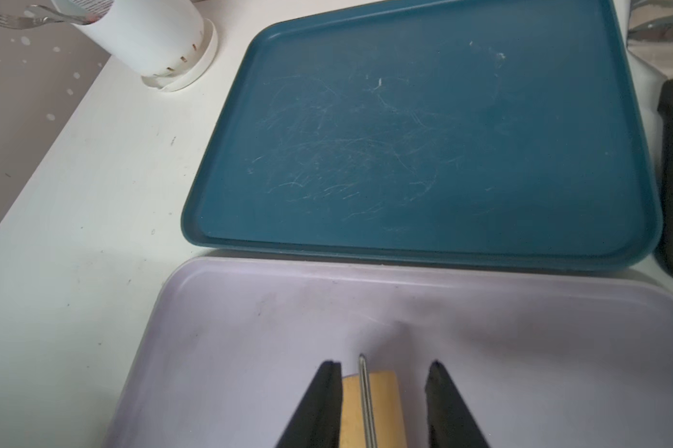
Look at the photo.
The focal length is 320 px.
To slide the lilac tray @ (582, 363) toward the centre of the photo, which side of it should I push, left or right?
Right.
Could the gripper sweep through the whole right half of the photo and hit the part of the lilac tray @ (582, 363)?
Yes.
